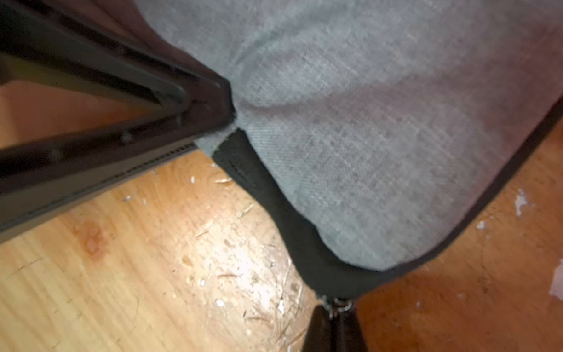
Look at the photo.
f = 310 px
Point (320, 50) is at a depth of 3.4 inches.
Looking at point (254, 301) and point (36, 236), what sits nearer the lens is point (254, 301).
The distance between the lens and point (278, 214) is 4.0 inches.
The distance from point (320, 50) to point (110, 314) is 5.0 inches.
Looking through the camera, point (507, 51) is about 3.1 inches away.
